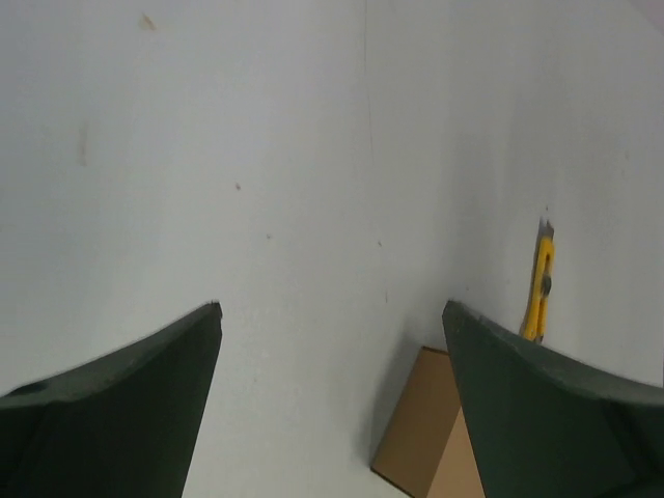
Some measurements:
Euclidean distance to the box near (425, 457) from fingertips - 22cm
